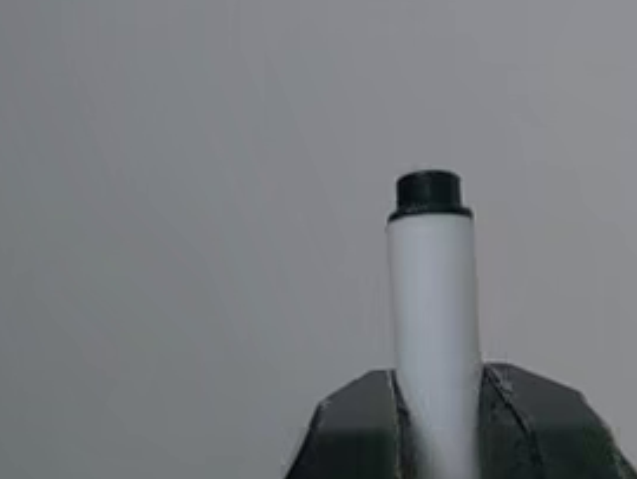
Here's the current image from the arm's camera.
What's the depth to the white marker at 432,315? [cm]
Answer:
9
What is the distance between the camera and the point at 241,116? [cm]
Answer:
75
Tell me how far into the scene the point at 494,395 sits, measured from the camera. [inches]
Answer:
3
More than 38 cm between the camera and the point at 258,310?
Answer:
yes
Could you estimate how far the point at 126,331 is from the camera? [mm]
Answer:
790
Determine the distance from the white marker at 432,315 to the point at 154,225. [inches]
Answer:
27
